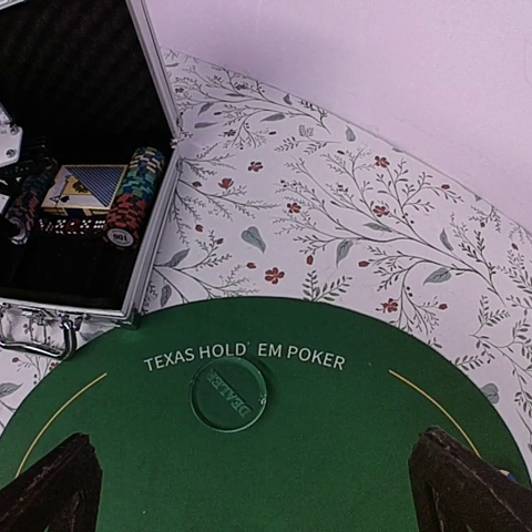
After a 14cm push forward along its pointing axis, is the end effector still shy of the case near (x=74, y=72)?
yes
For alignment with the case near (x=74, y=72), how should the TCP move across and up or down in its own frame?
7.0in to the left; 5.0in up
